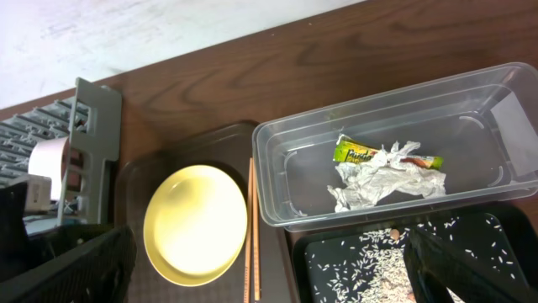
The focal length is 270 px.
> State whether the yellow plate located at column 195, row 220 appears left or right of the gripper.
left
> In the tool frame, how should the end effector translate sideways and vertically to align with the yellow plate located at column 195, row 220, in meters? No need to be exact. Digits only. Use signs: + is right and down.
-0.12, 0.22
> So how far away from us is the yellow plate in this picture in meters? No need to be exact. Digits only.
0.45
